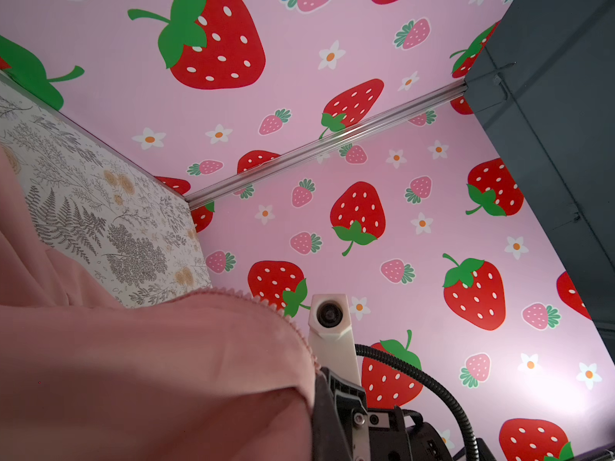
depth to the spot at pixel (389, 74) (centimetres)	67.5
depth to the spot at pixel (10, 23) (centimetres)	32.5
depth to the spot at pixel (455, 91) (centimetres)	81.7
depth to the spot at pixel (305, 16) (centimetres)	46.2
